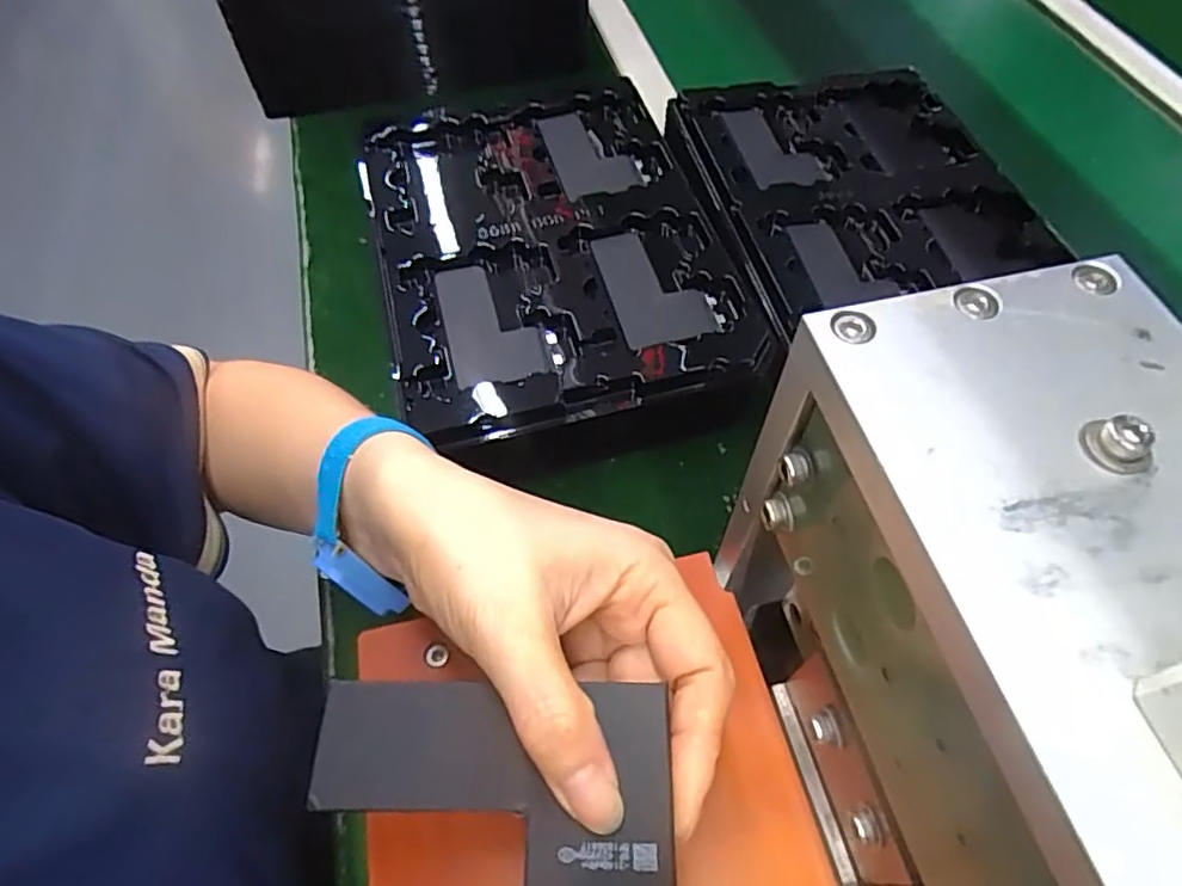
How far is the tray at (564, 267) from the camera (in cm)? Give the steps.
Opposite edges: (393, 379), (758, 300)
Physical size: about 24.2 cm
Size in pixels = sqrt((758 - 393)^2 + (379 - 300)^2) = 373 px
Focal length: about 690 px
Distance from the camera = focal length * physical size / size in pixels = 690 * 24.2 / 373 = 44.8 cm
